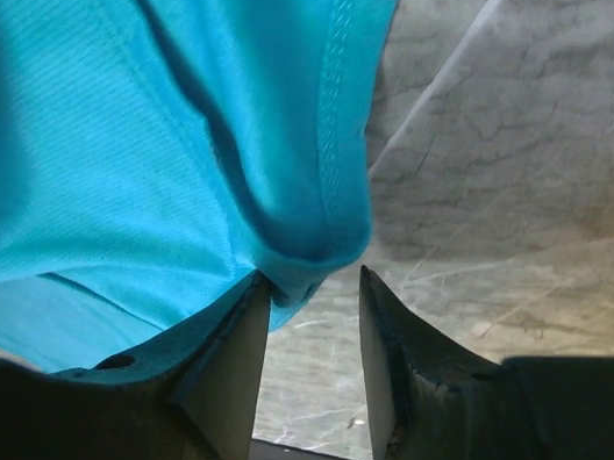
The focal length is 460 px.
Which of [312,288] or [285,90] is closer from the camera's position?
[285,90]

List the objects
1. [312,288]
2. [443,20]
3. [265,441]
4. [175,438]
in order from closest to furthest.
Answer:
[175,438] → [443,20] → [312,288] → [265,441]

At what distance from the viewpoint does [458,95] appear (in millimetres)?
106

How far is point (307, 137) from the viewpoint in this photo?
0.118 metres

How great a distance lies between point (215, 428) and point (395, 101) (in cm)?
8.3

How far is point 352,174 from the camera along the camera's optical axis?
12.4 centimetres

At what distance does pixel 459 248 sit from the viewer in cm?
14.3

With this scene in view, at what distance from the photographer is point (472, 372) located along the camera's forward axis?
0.225 ft

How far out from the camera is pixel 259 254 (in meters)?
0.136

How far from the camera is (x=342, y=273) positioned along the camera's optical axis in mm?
167

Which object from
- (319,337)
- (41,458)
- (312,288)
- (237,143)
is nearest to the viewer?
(41,458)

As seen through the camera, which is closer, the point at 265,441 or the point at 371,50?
the point at 371,50

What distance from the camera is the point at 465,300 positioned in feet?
0.533

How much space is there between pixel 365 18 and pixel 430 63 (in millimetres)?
18

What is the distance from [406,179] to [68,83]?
0.323 ft

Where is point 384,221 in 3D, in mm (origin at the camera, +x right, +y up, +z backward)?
(24, 3, -143)

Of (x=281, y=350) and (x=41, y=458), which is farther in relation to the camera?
(x=281, y=350)

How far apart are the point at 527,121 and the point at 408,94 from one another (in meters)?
0.029

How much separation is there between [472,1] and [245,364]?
9.5 centimetres

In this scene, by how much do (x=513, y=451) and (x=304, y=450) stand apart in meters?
0.327

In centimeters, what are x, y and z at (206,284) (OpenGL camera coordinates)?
(-4.1, -2.2, -18.8)

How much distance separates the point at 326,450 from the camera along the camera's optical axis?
1.042ft

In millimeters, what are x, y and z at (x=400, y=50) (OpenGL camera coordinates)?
(21, 41, -102)
